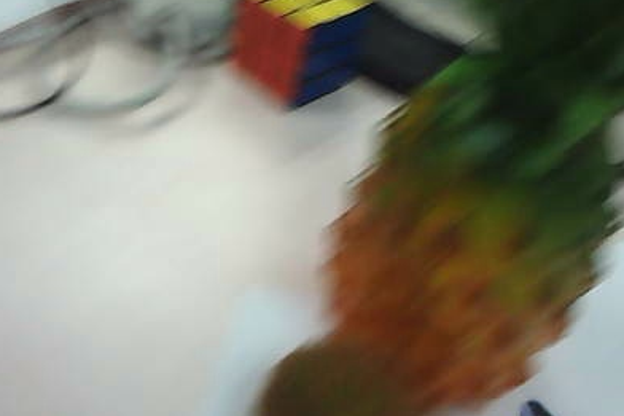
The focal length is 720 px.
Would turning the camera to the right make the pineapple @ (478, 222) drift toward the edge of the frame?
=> no
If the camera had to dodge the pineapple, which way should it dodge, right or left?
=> left
